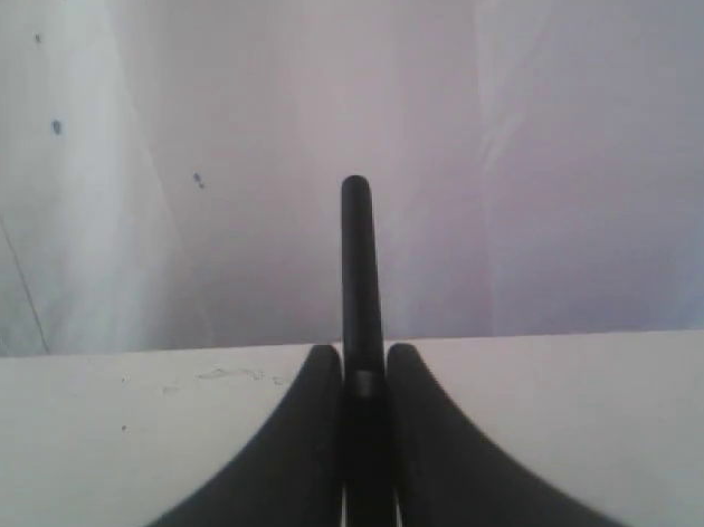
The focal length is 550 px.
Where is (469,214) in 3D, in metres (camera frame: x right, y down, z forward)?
(0.090, -0.037, 0.417)

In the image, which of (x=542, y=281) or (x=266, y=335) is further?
(x=266, y=335)

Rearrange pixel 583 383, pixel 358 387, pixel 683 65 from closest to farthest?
pixel 358 387
pixel 583 383
pixel 683 65

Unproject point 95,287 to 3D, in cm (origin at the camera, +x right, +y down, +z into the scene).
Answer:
(-22.4, 2.1, 48.6)

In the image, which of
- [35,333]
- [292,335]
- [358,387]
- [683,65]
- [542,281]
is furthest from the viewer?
[35,333]

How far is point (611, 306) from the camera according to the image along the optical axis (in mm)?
443

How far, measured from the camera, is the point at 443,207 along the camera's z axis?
0.42m

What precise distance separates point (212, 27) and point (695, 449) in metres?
0.38

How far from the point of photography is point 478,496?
6.6 cm

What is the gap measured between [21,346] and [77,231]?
152 mm

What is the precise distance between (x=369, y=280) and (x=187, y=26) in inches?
12.74

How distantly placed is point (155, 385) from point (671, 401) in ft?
0.98

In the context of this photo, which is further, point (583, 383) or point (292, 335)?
point (292, 335)

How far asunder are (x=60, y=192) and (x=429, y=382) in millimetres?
442

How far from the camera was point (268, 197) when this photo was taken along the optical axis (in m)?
0.43

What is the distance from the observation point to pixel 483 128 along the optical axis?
15.20 inches

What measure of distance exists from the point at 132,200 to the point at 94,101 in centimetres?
7.9

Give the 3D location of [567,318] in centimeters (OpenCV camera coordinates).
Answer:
(17.5, 4.5, 45.3)

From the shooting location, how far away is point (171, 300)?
478 mm

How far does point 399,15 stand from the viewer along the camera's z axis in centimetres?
35.7

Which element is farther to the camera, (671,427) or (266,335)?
(266,335)

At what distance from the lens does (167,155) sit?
41.9cm

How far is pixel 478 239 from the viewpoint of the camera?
16.77 inches
